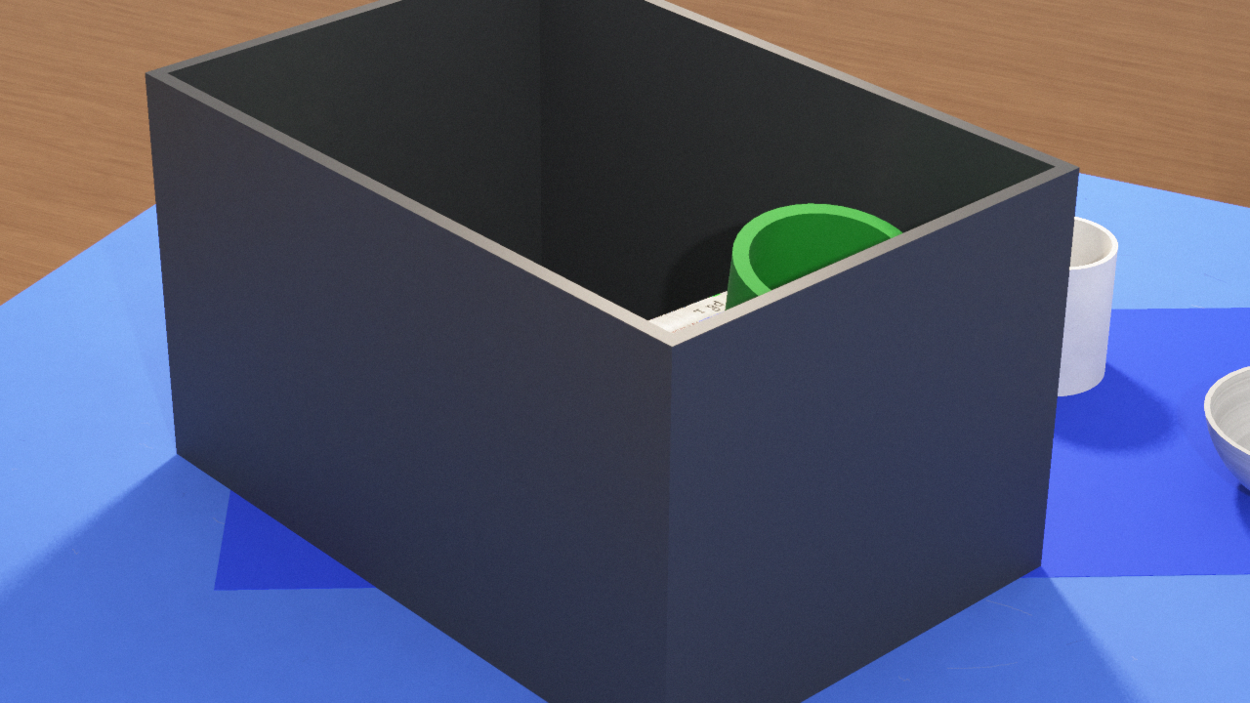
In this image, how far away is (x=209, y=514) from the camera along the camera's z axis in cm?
140.5

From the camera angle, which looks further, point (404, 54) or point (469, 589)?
point (404, 54)

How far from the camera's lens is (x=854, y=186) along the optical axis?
136.8 cm

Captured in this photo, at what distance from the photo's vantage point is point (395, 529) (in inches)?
51.75

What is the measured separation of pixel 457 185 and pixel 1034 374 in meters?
0.376

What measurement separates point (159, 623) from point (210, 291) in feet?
0.563

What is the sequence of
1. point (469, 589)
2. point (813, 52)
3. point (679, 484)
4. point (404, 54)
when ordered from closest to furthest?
point (679, 484), point (469, 589), point (404, 54), point (813, 52)

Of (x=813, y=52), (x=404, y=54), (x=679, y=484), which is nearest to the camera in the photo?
(x=679, y=484)

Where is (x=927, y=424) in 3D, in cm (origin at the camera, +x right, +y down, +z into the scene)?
(13.9, 3.3, 125.2)

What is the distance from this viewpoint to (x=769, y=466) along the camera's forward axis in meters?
1.181

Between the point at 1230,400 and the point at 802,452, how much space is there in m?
0.356

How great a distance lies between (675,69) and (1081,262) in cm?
27.2

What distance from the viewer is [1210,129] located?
3751 mm

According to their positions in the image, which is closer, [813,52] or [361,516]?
[361,516]

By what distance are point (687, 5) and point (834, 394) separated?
9.829ft

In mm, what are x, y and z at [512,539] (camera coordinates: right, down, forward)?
(-51, 86, 1241)

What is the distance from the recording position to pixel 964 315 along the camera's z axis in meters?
1.241

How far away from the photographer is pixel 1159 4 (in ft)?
13.647

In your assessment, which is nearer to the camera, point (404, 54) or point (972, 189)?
point (972, 189)

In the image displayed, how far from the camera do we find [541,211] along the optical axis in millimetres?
1570

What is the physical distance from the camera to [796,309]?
3.786 ft

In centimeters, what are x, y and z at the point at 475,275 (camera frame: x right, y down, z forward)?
(-6.6, -3.3, 119.5)

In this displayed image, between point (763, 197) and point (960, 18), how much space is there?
2.749 metres
